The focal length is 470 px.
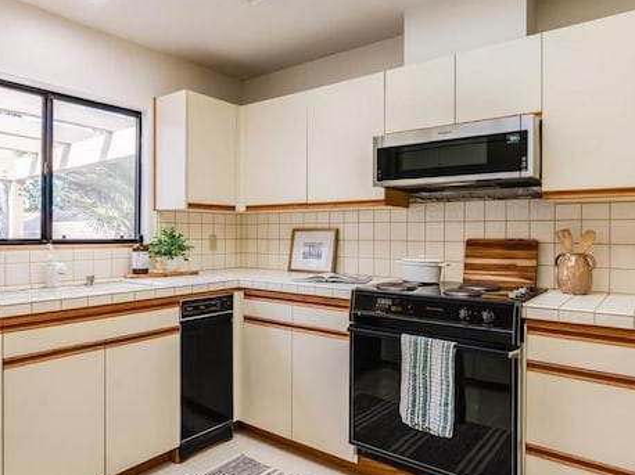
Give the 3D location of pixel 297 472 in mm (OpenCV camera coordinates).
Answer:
(-103, 1186, 2360)

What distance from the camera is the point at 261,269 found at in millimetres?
3465

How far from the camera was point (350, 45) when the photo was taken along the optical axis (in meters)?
3.03

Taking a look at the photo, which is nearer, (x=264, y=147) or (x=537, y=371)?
(x=537, y=371)

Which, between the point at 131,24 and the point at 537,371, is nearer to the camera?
the point at 537,371

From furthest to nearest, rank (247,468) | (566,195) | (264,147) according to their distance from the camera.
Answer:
(264,147), (247,468), (566,195)

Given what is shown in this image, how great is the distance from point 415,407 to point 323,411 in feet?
1.82

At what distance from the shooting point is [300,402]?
8.19 feet

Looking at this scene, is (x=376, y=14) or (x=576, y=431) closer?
(x=576, y=431)

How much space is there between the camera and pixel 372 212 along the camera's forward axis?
2.94 metres

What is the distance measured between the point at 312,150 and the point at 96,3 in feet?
4.49

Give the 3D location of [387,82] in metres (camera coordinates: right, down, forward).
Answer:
(0.37, -0.82, 2.50)

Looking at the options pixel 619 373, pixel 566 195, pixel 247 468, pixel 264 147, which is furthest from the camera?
pixel 264 147

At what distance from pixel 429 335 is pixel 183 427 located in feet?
4.47

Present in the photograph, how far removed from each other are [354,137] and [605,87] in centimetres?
119

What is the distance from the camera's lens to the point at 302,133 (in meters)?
2.87

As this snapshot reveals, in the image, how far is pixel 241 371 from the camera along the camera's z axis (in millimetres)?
2739

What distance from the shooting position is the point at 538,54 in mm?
2048

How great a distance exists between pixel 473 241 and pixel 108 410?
1.98 metres

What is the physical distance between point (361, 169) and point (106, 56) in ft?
5.48

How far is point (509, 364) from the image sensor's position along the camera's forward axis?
6.02ft

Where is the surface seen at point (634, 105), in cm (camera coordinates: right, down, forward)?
(122, -51, 186)

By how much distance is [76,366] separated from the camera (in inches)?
78.1
